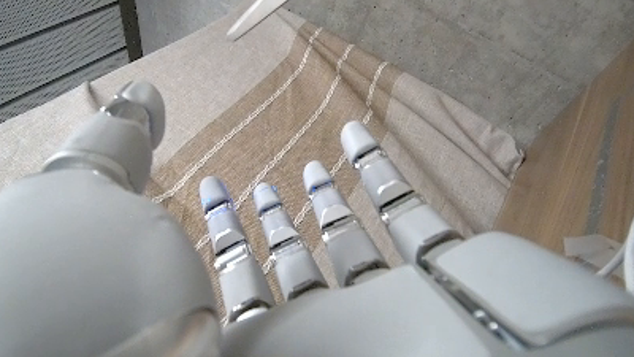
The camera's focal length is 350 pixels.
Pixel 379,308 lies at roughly 6.9 cm from the camera.
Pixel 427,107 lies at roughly 94.5 cm from the camera.
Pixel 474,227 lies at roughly 79.4 cm from the camera.
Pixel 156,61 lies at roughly 80.2 cm from the camera.
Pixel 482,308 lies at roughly 6.5 cm from the camera.
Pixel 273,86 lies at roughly 86.6 cm from the camera.
